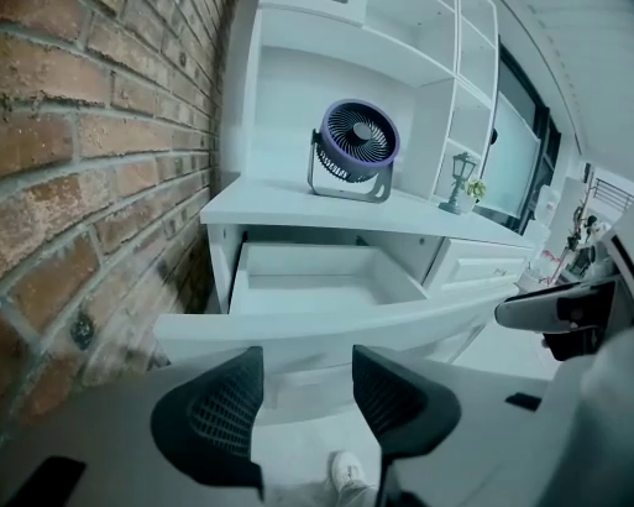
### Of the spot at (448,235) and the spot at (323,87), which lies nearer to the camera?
the spot at (448,235)

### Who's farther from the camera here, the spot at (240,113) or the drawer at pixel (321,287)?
the spot at (240,113)

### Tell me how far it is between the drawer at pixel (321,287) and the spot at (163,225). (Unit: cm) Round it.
33 centimetres

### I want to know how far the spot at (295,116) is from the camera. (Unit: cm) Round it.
68 centimetres

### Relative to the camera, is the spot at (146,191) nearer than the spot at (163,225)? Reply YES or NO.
YES

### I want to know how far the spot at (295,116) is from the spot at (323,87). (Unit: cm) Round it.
18 centimetres

